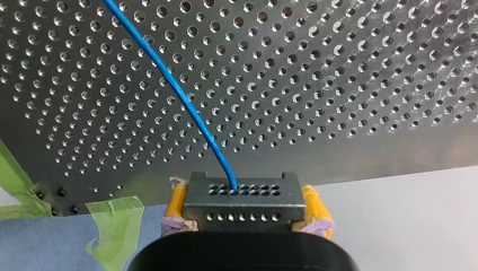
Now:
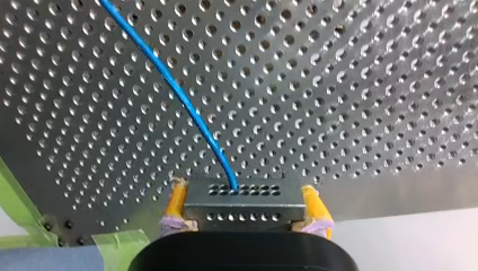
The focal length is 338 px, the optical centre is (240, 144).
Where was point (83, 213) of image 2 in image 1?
[76, 180]
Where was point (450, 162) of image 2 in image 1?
[446, 117]
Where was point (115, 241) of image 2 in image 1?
[109, 208]
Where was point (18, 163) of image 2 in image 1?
[6, 126]
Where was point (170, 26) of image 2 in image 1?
out of view
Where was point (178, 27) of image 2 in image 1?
out of view
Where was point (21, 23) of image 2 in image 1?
out of view
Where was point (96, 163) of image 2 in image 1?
[87, 125]
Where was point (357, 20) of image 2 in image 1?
out of view
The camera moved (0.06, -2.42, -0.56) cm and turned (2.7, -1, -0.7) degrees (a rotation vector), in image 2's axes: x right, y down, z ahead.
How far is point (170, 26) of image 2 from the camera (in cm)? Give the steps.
Match in image 1: out of view, so can't triangulate
Depth by eye ≈ 26.9 cm
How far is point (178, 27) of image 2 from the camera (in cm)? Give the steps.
Match in image 1: out of view, so can't triangulate
Depth by eye ≈ 26.8 cm
